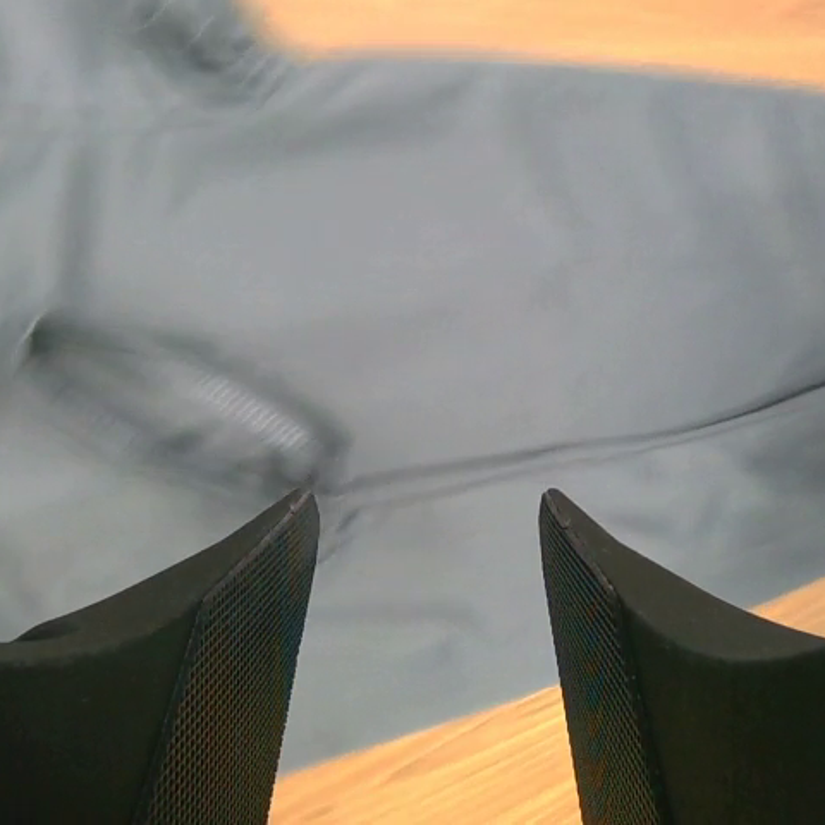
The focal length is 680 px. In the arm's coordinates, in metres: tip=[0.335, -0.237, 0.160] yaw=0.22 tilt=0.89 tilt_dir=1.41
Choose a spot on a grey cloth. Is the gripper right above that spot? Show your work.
Grey cloth: at (588, 282)
Going straight down, the gripper lands at: (291, 442)
Error right in the image: about 0.148 m
Error up in the image: about 0.074 m
Image right, in the arm's axes = (cos(yaw), sin(yaw)) = (cos(0.22), sin(0.22)) = (0.976, 0.218)
Image up, in the arm's axes = (-sin(yaw), cos(yaw)) = (-0.218, 0.976)
Move = error right * image right + error up * image up = 0.148 * (0.976, 0.218) + 0.074 * (-0.218, 0.976) = (0.128, 0.104) m
Target = tip + move = (0.335, -0.237) + (0.128, 0.104) = (0.463, -0.133) m
Length of the move = sqrt(0.128^2 + 0.104^2) = 0.165 m
Lined up (within 0.02 m)? 0.165 >= 0.02, so no
